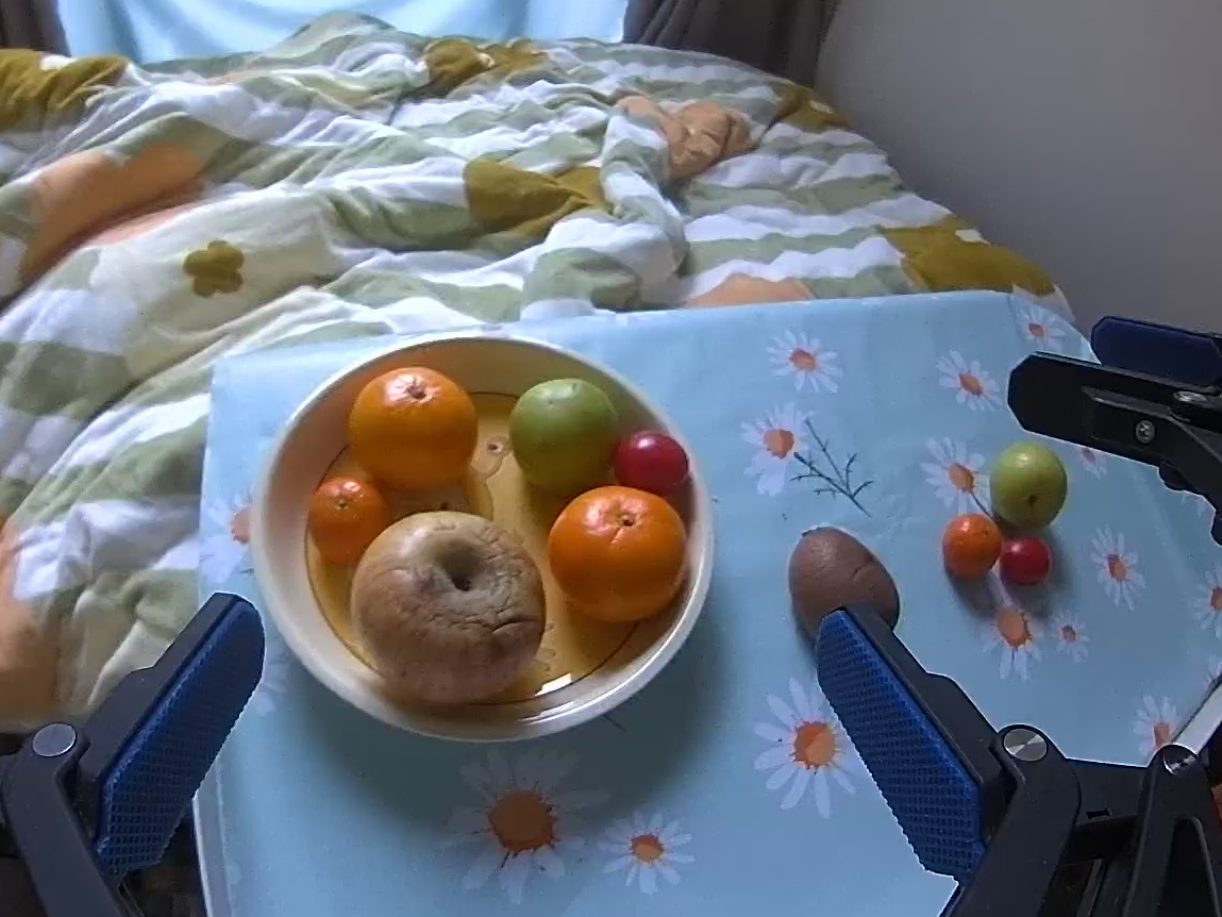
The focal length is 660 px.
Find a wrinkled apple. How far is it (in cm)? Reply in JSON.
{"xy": [447, 609], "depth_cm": 20.5}
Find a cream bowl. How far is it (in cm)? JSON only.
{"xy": [291, 444], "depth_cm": 28.2}
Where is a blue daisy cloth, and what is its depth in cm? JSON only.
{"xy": [548, 881], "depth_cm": 20.4}
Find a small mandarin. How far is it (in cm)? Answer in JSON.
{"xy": [971, 545], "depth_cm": 29.0}
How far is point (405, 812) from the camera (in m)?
0.217
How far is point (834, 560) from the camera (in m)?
0.271
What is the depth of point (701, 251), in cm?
77.4
